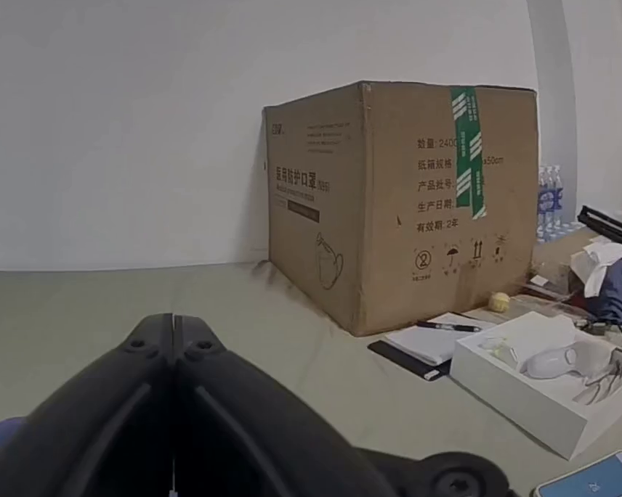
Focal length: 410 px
Is pixel x=103, y=178 or pixel x=341, y=58 the nearer one?
pixel x=103, y=178
What's the distance to pixel x=130, y=159 from the camera position in cm? Leave out the unit.
112.9
Determine whether pixel x=460, y=313 is located at a distance greater than 200 cm from the camera.
no
